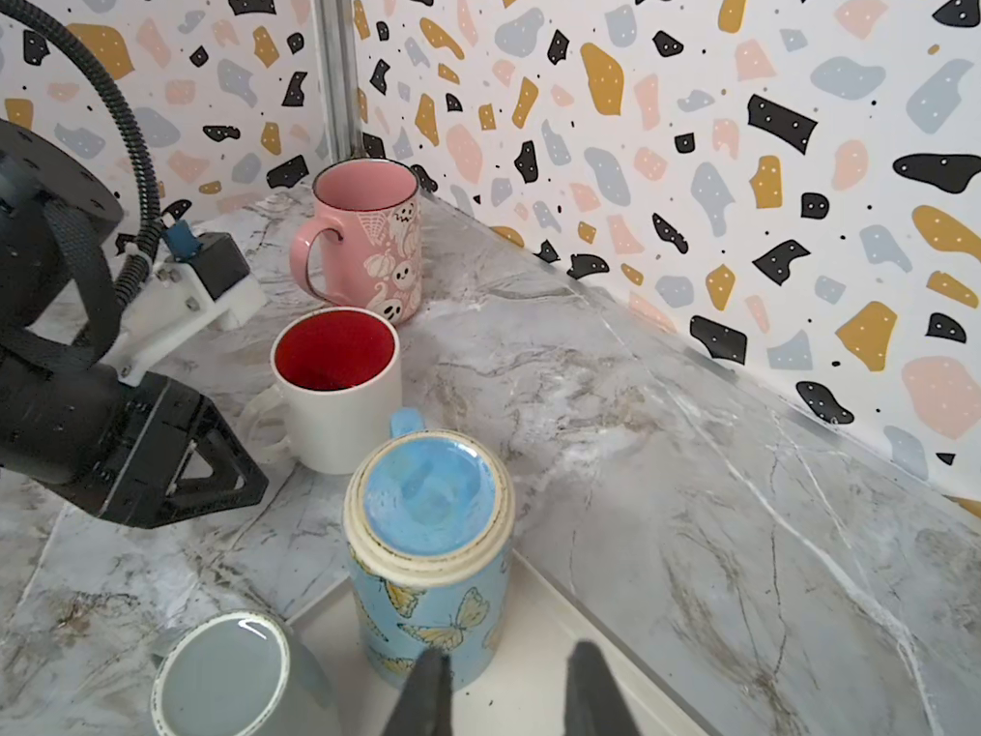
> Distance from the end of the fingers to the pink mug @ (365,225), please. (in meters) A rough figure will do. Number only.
0.44
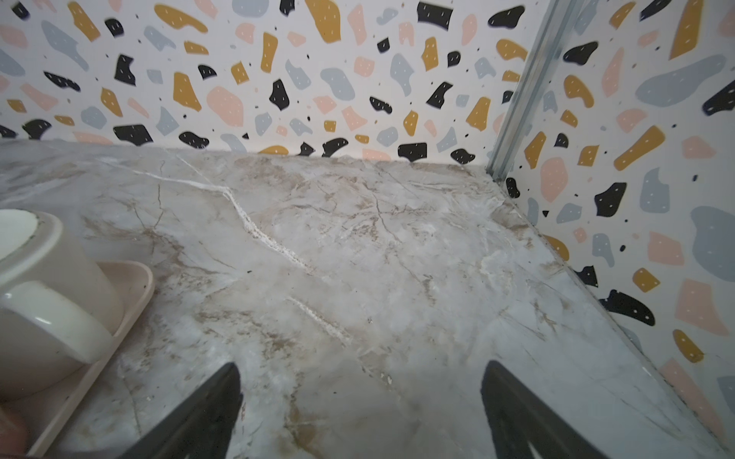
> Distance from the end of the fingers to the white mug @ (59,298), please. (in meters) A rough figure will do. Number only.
0.17
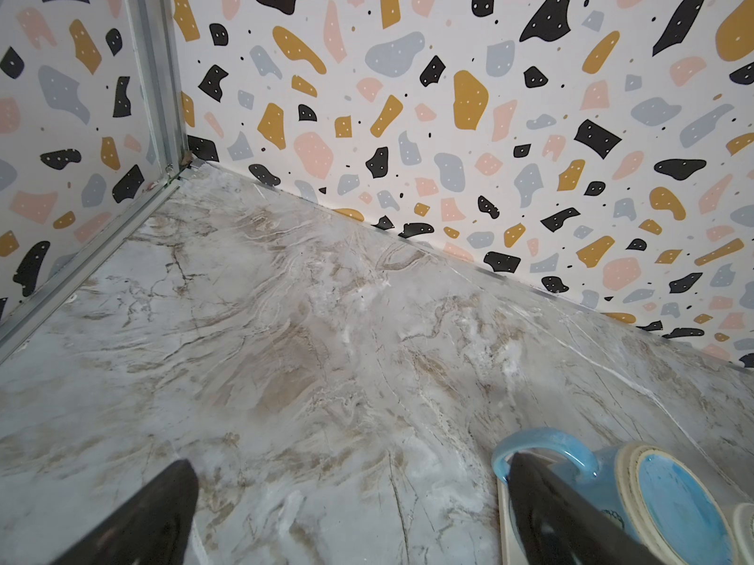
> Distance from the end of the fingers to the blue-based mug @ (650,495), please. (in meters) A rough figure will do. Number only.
0.24
